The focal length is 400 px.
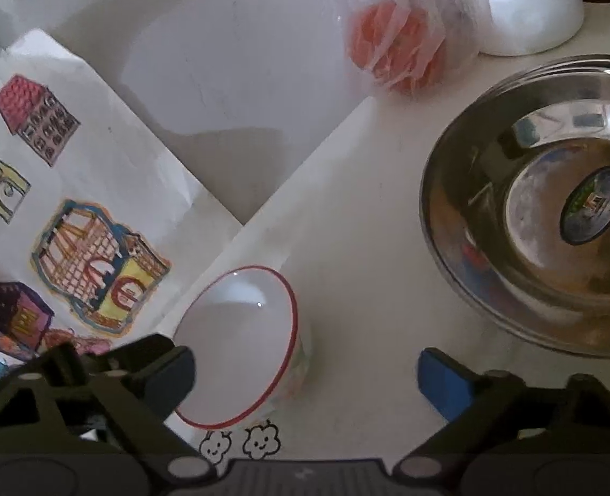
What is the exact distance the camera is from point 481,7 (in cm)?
20.9

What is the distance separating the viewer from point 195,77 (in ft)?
0.83

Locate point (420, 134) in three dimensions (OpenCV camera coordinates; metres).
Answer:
(0.077, -0.076, 0.250)

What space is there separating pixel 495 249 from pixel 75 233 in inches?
10.36

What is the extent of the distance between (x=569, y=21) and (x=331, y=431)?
0.30 meters

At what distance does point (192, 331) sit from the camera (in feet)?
0.73

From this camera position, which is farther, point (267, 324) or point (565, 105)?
point (267, 324)

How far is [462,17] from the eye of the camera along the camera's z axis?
216 mm

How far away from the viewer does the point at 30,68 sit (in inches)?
7.38

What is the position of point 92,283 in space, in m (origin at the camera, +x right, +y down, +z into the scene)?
(-0.160, 0.026, 0.267)

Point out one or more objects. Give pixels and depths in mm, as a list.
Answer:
- bagged fruit (395, 46): 233 mm
- red-rimmed bowl (242, 345): 231 mm

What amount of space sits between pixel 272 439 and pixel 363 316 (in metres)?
0.08

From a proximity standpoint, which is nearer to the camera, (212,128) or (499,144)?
(499,144)

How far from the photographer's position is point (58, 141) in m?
0.22

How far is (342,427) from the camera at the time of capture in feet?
0.56

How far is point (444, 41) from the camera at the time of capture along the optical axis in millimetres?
228

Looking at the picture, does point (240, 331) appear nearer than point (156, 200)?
Yes

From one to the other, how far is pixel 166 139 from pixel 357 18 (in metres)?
0.16
